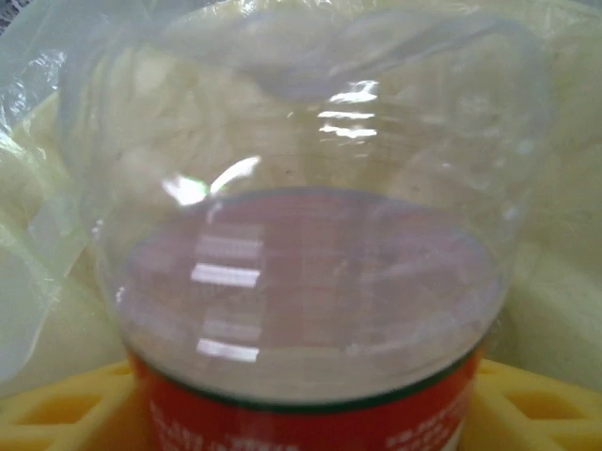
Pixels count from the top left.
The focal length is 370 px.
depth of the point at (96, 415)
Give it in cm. From the lens, the point at (96, 415) is about 6.2 cm away.
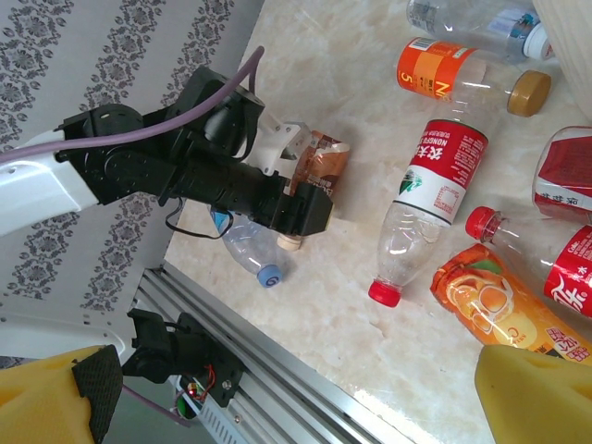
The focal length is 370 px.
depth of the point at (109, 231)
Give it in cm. From the lens, the point at (109, 231) is about 75.7 cm away.
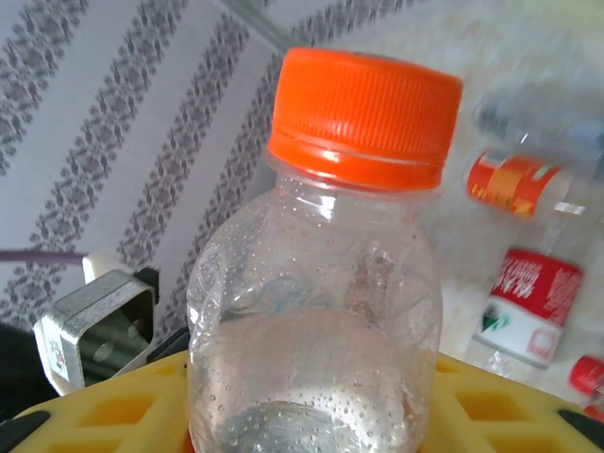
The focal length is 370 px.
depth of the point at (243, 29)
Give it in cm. From the lens, the point at (243, 29) is about 78.6 cm away.
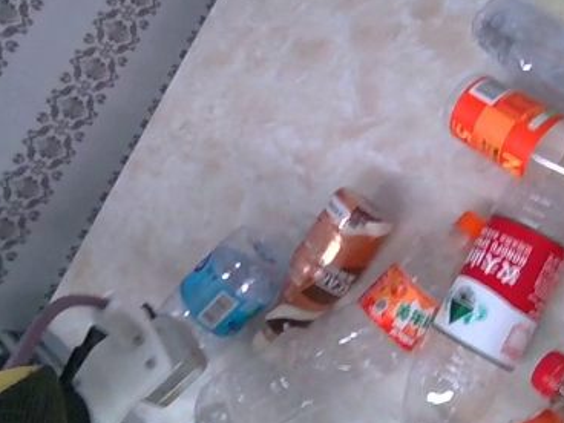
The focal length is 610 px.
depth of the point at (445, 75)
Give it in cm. From the lens, the point at (445, 75) is about 55.3 cm away.
